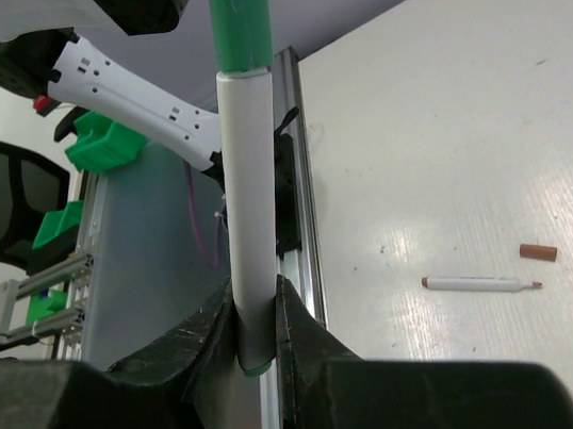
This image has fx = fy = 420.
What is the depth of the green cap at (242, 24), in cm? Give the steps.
Physical span: about 1.1 cm
Edge pixels: (213, 27), (269, 22)
Span in the image = sqrt((269 - 213)^2 + (27 - 22)^2) = 56 px
Depth = focal length * physical span / span in the image = 420 * 1.1 / 56 = 8.3 cm
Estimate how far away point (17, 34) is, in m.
0.36
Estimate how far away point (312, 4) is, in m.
0.69
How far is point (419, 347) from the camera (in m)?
0.44
